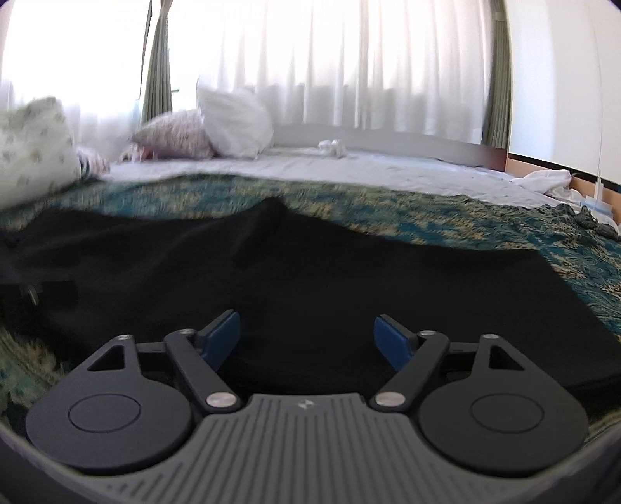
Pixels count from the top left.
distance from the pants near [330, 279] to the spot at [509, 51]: 188.9 centimetres
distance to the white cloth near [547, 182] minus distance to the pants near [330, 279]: 55.4 centimetres
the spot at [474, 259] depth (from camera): 24.3 centimetres
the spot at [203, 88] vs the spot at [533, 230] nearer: the spot at [533, 230]
